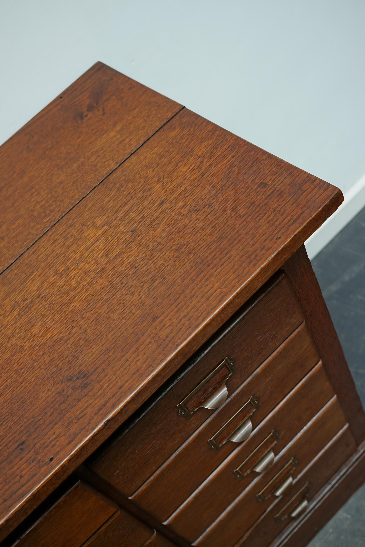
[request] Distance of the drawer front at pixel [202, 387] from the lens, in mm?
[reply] about 850 mm
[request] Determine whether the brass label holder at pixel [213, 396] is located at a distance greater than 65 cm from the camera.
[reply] yep
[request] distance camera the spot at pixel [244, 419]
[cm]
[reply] about 93.6 cm
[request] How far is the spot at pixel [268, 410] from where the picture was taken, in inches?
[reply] about 38.1 in
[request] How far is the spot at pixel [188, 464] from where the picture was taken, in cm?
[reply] about 90.7 cm
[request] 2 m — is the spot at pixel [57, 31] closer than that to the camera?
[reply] yep
